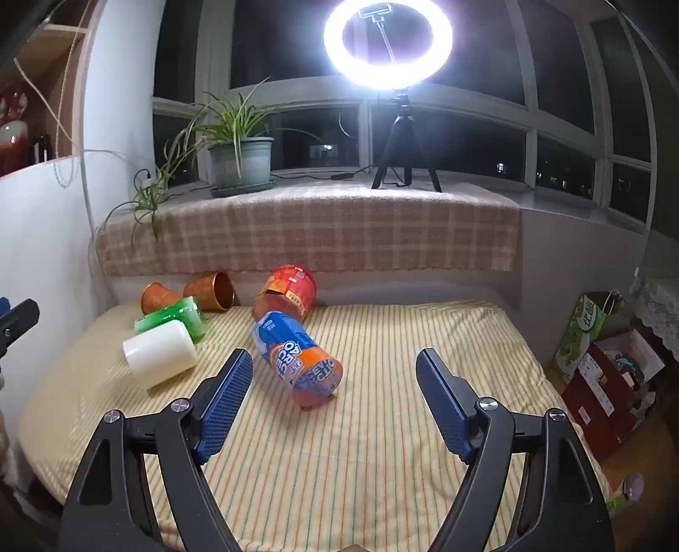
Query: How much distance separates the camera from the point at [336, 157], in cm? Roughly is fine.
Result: It's 108 cm away.
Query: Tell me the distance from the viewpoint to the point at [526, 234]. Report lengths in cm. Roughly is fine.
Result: 40 cm, roughly.
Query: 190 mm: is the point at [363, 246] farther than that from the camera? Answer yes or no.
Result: Yes
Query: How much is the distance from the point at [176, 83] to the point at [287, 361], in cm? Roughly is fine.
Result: About 117 cm apart.
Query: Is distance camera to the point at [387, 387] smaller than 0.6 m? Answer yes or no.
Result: Yes
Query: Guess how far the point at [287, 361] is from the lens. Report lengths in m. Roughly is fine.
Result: The camera is 0.26 m from the point at [287, 361].
